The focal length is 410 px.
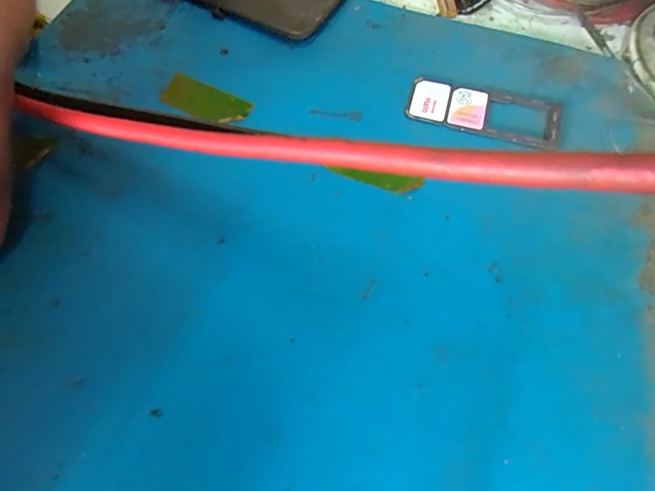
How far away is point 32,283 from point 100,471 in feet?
0.131

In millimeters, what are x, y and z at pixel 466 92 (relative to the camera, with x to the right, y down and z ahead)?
(36, -39, 105)

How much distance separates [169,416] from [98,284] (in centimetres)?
3.2

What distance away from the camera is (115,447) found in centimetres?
7.2

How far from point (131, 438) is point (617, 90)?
138 millimetres

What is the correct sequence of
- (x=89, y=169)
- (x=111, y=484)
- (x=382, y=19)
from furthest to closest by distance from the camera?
(x=382, y=19) > (x=89, y=169) > (x=111, y=484)

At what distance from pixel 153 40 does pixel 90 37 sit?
0.65 inches

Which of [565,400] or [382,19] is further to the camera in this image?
[382,19]

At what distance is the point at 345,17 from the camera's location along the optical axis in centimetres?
11.7

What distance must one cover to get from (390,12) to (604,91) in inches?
2.44

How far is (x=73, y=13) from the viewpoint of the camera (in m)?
0.115

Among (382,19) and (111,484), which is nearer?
(111,484)

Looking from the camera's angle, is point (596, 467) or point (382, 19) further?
point (382, 19)

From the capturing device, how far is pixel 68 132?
0.098m

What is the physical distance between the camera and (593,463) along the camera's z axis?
0.238 ft

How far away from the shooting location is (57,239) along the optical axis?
0.088m

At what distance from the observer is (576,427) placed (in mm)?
75

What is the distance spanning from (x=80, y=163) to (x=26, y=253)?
0.023 metres

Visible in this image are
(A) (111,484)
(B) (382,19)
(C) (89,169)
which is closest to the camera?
(A) (111,484)

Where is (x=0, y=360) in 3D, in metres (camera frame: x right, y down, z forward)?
(-0.062, 0.022, 0.077)

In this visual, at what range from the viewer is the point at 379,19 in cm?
11.8

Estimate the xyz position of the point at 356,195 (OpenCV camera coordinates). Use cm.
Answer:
(0.7, -1.2, 9.5)

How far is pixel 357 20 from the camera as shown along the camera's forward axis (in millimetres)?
117
